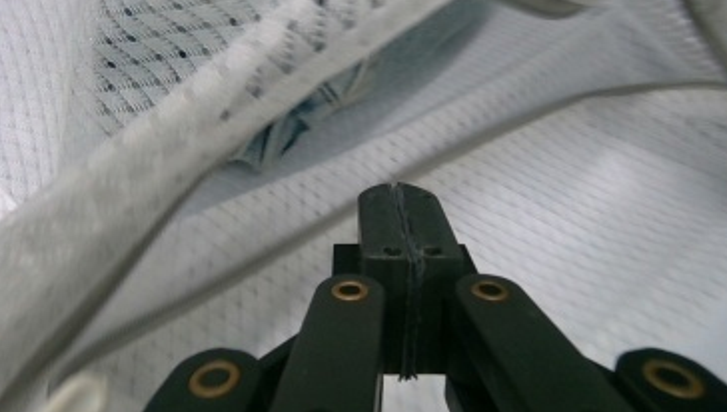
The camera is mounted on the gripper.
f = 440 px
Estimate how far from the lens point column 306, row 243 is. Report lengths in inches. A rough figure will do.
7 in.
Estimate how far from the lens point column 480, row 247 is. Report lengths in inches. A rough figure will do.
7 in.
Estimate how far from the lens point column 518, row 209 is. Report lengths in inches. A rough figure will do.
7 in.
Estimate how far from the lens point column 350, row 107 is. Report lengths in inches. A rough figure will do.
8 in.
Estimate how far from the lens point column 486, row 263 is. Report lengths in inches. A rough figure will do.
7 in.
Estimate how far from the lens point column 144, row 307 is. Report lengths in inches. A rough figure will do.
6 in.
